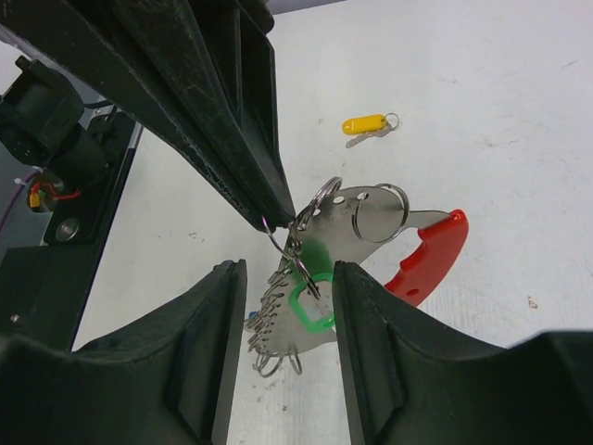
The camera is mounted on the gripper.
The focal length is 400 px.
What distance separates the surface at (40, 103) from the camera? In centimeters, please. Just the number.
38.9

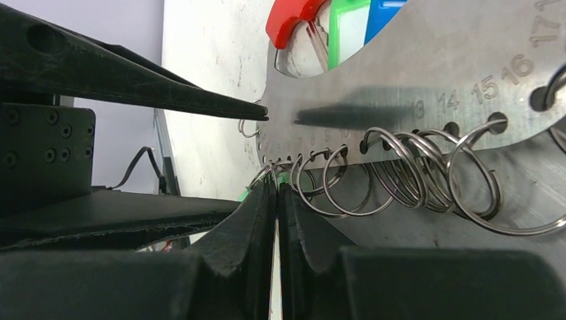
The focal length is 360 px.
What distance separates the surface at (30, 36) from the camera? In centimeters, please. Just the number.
9.5

